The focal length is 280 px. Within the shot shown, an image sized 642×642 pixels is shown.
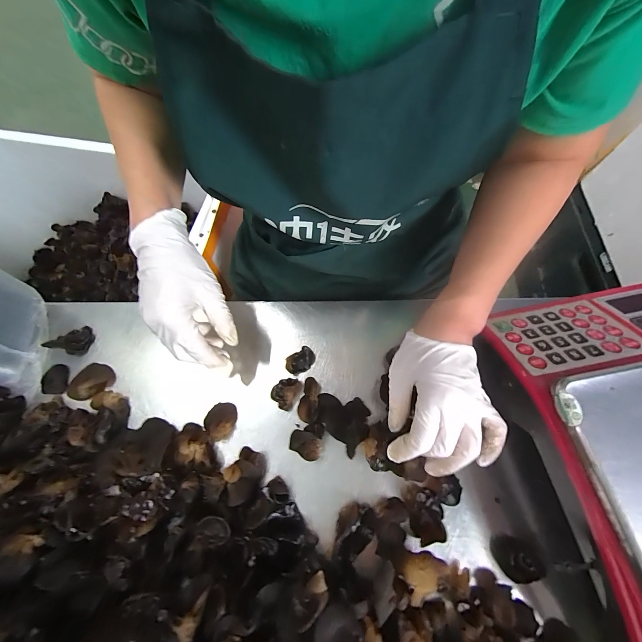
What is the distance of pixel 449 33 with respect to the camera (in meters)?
0.139

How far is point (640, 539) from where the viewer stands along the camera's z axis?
0.585ft

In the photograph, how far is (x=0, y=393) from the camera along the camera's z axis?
0.304 metres

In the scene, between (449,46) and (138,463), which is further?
(138,463)

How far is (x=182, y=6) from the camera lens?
148mm

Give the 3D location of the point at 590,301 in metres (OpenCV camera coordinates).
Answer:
(0.291, -0.021, 0.304)

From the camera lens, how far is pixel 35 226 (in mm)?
684

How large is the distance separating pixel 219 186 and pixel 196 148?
0.030m

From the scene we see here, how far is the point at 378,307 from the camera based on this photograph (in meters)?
0.352

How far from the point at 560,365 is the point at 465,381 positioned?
0.099m

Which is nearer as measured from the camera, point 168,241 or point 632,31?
point 632,31

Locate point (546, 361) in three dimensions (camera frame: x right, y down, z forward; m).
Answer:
(0.206, 0.037, 0.257)

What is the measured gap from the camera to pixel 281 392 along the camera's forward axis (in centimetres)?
31.1

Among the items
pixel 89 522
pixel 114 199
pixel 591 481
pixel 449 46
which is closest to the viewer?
pixel 449 46

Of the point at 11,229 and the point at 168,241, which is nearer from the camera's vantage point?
the point at 168,241

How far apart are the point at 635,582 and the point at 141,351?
480mm

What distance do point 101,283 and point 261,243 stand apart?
1.478ft

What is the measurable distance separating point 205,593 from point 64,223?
0.913m

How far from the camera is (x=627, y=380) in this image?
0.209m

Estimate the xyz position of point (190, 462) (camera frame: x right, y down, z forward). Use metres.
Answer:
(-0.132, 0.143, 0.284)

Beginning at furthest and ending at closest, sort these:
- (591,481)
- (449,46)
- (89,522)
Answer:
(89,522), (591,481), (449,46)

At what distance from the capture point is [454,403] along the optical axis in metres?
0.222

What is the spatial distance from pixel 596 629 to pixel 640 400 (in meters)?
0.196
